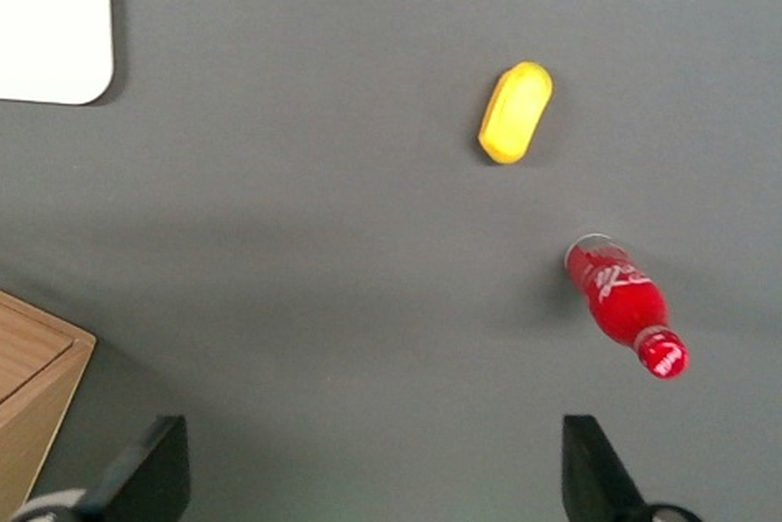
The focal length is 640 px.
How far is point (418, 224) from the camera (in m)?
0.564
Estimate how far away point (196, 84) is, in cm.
53.3
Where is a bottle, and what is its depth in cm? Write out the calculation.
Position in the image: (628, 308)
Endpoints: (601, 329), (654, 287)
Span in pixels = √((654 - 601)² + (329 - 287)²) = 68 px
Physical span ≈ 4.8 cm
Depth = focal length × physical span / span in pixels = 640 × 4.8 / 68 = 45.2 cm
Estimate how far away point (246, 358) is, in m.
0.599
